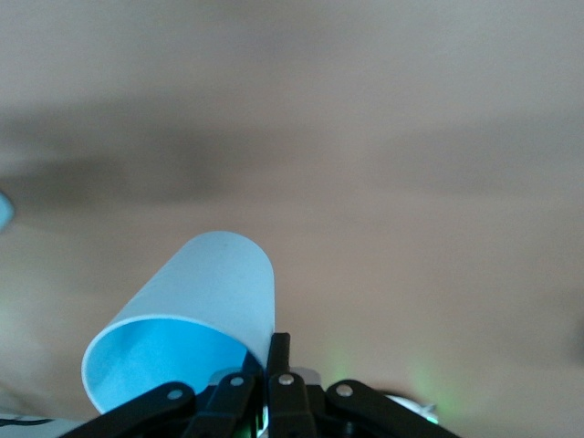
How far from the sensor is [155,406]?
0.334 ft

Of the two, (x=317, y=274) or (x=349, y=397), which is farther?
(x=317, y=274)

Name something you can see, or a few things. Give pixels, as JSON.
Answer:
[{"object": "cup wall", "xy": [196, 328]}]

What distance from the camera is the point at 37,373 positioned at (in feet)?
2.343

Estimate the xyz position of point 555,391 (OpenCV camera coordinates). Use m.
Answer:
(0.398, 0.262, 0.535)

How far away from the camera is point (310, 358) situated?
55.7 centimetres

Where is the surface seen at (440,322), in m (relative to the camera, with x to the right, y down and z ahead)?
(0.193, 0.135, 0.465)

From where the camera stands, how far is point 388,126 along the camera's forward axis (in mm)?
309

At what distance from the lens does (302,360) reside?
0.564 metres

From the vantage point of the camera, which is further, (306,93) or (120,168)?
(120,168)

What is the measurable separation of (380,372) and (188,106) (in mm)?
482

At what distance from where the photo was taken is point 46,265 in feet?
1.605

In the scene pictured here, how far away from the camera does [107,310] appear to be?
541mm

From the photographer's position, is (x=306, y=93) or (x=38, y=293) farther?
(x=38, y=293)

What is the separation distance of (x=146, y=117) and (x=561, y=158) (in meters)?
0.377

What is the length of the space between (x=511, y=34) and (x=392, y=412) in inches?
10.93

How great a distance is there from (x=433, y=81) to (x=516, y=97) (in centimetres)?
6.7

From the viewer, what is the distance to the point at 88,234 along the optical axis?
17.39 inches
